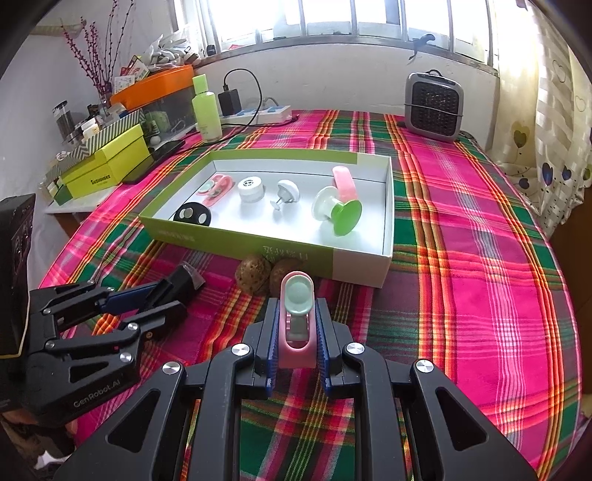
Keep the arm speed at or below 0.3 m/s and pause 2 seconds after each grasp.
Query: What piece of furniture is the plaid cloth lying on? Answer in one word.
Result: Table
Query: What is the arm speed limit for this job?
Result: 0.3 m/s
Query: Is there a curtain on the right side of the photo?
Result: Yes, there is.
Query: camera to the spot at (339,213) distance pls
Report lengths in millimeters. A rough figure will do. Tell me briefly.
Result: Approximately 173 millimetres.
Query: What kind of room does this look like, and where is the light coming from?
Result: It looks like a room in a home, with daylight coming through a window at the back.
